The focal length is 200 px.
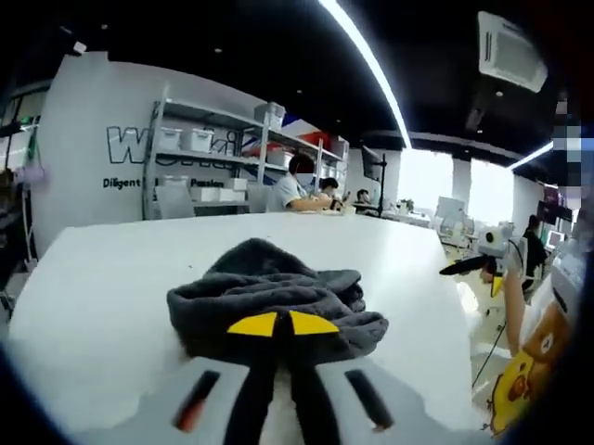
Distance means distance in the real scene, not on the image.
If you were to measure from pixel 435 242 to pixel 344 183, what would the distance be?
462.0 centimetres

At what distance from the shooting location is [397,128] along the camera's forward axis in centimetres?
451.9

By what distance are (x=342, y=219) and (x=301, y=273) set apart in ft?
4.21

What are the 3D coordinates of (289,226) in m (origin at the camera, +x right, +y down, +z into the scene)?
(-0.016, 0.014, 1.038)

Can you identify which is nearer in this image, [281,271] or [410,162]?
[281,271]

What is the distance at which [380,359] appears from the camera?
204mm

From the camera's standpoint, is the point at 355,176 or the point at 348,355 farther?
the point at 355,176

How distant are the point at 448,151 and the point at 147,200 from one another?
24.398 feet

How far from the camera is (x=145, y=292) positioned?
0.28 metres

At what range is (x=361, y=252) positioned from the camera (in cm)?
70.7

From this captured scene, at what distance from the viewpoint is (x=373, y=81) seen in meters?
2.55

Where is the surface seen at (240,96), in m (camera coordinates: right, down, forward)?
(-0.860, -2.138, 2.720)

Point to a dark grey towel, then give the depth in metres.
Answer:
[270, 301], 0.199 metres

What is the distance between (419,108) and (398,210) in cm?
249.4

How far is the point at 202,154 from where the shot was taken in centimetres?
187.2

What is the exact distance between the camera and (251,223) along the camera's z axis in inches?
40.30

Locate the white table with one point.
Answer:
(110, 297)

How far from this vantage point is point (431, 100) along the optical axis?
2.67 meters
